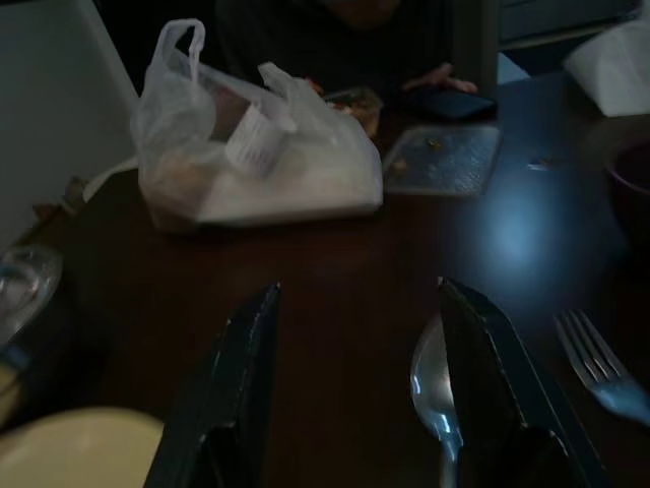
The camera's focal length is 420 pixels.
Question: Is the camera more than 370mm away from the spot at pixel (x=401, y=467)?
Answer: no

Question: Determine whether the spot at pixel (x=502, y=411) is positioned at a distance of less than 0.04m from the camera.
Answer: no

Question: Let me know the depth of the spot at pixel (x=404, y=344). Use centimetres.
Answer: 25.4cm

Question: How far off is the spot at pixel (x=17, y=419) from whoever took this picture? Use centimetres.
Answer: 25.9cm

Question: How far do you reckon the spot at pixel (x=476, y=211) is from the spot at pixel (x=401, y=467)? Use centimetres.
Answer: 22.9cm

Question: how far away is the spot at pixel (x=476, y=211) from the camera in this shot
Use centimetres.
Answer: 35.8cm

